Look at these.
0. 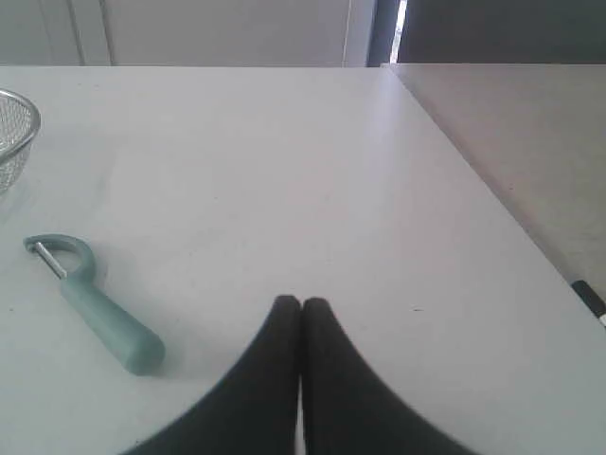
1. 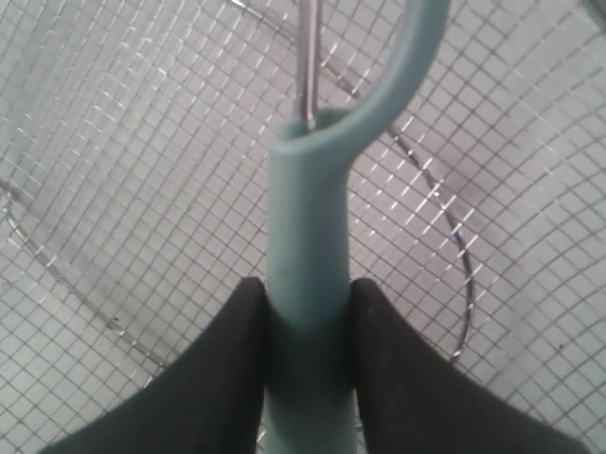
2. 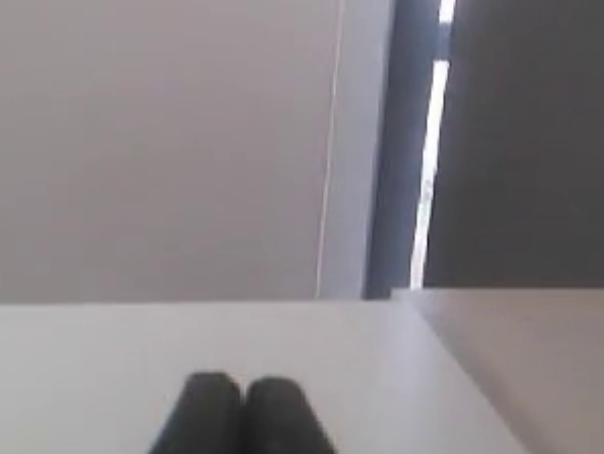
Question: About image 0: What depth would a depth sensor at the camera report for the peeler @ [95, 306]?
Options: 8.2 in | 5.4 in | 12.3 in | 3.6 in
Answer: 12.3 in

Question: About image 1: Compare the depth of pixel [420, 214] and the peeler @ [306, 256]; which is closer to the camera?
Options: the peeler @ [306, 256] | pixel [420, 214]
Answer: the peeler @ [306, 256]

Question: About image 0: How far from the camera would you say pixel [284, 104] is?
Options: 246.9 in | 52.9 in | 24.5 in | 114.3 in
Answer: 24.5 in

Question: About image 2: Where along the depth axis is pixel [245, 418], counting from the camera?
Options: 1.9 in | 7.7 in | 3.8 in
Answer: 3.8 in

